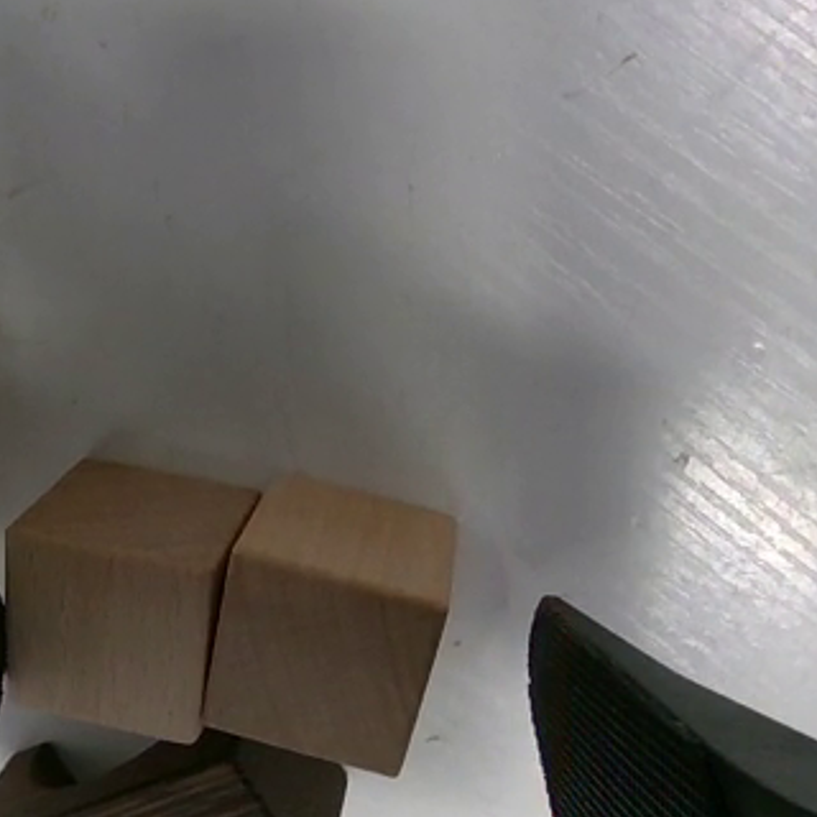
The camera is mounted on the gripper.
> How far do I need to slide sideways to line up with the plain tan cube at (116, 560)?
2.0 cm left.
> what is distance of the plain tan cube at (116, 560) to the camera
13.7 cm.
